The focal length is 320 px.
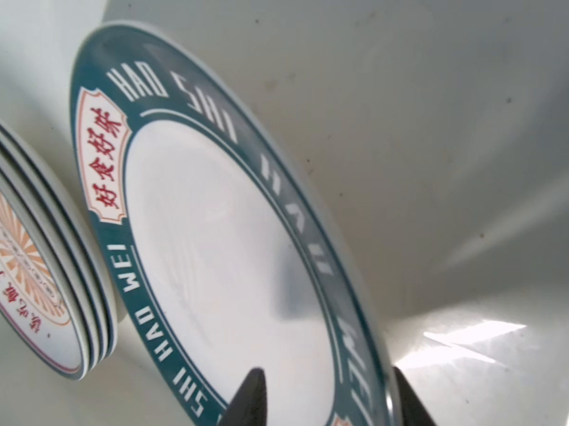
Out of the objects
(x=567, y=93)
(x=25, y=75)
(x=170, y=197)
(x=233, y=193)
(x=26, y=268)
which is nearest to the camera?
(x=567, y=93)

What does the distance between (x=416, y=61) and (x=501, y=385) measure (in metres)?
0.092

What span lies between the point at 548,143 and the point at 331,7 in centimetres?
5.8

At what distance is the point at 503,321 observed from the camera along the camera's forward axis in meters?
0.085

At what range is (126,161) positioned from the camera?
0.139 metres

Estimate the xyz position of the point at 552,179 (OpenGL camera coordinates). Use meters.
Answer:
(0.059, 0.007, -0.064)

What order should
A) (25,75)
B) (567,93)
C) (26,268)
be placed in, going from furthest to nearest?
(26,268), (25,75), (567,93)

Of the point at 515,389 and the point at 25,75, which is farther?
the point at 25,75

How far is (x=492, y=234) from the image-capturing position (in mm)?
77

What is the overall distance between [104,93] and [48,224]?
88mm

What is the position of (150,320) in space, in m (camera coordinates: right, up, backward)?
(-0.069, -0.053, -0.178)

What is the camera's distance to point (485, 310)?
0.285ft

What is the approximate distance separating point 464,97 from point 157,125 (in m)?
0.098

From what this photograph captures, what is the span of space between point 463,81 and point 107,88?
0.382 feet

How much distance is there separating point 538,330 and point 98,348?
0.223 meters

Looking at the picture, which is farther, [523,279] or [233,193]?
[233,193]

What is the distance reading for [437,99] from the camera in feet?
0.233

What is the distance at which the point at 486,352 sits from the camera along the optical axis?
9.2 cm

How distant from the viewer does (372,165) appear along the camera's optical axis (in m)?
0.086

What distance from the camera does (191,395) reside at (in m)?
0.170

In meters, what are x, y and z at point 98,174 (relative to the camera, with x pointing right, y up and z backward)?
(-0.084, 0.017, -0.154)

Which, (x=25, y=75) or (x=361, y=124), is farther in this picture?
(x=25, y=75)

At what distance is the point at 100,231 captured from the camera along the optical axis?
17.3 cm
